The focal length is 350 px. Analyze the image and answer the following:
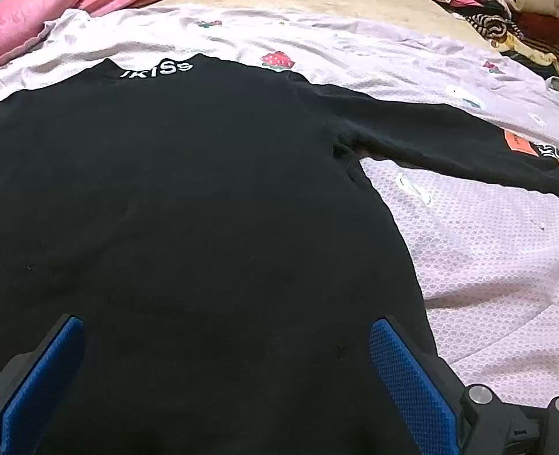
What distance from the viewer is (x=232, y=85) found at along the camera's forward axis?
1.182 feet

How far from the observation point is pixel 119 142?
0.279m

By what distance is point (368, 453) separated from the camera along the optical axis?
0.134m

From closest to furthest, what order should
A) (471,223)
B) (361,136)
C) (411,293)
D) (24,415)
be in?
(24,415), (411,293), (471,223), (361,136)

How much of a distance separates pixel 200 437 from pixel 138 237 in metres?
0.128

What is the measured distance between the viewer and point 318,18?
65.0 centimetres

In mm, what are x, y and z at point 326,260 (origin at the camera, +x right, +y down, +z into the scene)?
(28, 19, 207)

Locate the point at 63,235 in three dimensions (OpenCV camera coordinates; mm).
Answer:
(-142, 6, 202)

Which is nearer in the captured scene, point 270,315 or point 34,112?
point 270,315

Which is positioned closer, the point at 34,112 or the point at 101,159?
the point at 101,159

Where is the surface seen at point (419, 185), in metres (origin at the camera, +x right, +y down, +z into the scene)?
(0.118, -0.034, 0.278)

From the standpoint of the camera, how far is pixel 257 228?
8.77 inches

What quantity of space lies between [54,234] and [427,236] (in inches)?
10.13

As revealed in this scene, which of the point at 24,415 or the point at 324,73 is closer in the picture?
the point at 24,415

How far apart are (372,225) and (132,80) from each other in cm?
32.9

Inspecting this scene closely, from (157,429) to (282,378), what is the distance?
6.3cm

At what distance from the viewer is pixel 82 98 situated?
335mm

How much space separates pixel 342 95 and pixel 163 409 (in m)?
0.334

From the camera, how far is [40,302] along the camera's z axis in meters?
0.166

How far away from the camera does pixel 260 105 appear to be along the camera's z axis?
0.332m

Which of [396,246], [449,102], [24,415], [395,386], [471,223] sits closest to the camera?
[24,415]

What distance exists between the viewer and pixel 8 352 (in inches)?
5.63

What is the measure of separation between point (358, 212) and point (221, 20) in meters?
0.616
